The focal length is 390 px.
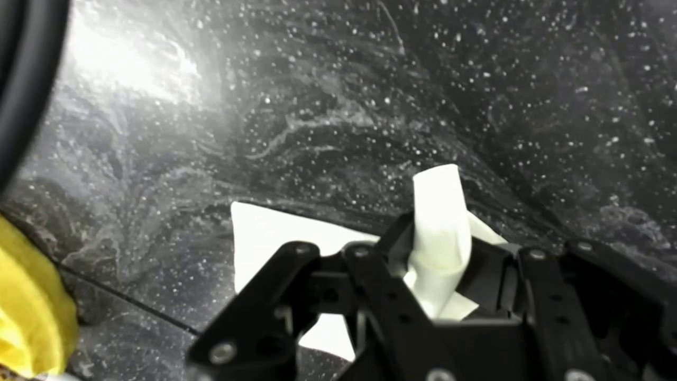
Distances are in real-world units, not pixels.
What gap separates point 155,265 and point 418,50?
175mm

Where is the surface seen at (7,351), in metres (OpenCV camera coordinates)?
(-0.193, 0.092, 0.224)

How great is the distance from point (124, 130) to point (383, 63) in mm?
125

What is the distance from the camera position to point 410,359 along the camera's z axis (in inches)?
2.92

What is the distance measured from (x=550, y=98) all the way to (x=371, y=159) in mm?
68

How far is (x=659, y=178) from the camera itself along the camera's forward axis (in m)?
0.136

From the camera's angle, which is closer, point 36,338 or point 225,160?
point 225,160

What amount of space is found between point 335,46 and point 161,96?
0.270 feet

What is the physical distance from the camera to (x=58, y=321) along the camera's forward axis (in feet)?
0.744

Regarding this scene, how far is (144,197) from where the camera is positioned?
196 millimetres

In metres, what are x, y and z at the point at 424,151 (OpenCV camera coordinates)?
(0.033, -0.016, 0.152)

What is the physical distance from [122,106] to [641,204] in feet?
0.712

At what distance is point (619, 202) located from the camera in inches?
5.63

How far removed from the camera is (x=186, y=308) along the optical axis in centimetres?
22.2

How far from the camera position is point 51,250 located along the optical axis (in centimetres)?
23.0

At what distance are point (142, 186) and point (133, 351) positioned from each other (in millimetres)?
124

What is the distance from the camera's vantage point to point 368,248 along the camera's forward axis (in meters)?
0.128

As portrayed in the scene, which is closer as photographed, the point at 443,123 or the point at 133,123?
the point at 443,123

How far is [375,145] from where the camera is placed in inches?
6.15

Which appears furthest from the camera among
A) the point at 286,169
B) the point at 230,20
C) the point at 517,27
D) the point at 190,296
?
the point at 190,296

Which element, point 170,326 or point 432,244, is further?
point 170,326

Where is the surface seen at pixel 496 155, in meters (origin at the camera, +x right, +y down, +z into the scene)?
(0.059, -0.013, 0.146)

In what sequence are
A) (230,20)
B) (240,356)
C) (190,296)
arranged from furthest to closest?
(190,296)
(230,20)
(240,356)
